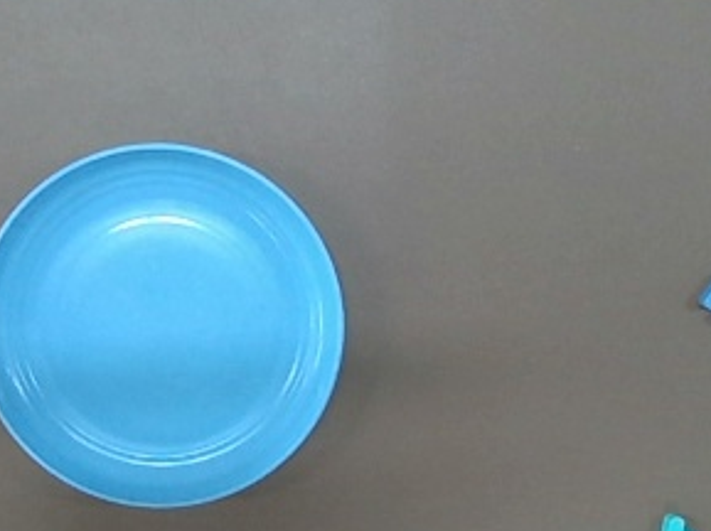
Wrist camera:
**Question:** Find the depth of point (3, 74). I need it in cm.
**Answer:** Its depth is about 49.7 centimetres.

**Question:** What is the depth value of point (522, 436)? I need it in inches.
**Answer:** Approximately 22.1 inches.

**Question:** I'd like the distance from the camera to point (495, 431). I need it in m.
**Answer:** Roughly 0.560 metres from the viewpoint.

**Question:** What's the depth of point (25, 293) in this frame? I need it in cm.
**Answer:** Roughly 49.8 centimetres from the viewpoint.

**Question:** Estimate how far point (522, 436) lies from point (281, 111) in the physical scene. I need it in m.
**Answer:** 0.230 metres or so.

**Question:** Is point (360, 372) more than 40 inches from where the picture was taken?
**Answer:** no

